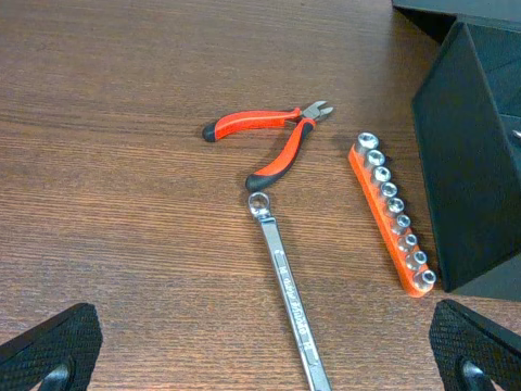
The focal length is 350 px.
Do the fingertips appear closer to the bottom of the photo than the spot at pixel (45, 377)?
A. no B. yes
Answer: A
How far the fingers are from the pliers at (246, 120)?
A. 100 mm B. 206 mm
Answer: B
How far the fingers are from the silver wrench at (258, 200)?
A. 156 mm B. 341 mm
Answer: A
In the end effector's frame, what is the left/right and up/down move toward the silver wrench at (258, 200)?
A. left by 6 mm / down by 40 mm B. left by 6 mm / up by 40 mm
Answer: A
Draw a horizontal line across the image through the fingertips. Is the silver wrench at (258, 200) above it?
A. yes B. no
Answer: A
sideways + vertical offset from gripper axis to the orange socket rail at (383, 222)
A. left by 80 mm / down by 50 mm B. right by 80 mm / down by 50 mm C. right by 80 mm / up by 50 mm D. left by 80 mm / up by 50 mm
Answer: B
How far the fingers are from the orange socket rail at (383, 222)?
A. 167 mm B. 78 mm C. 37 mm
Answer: A
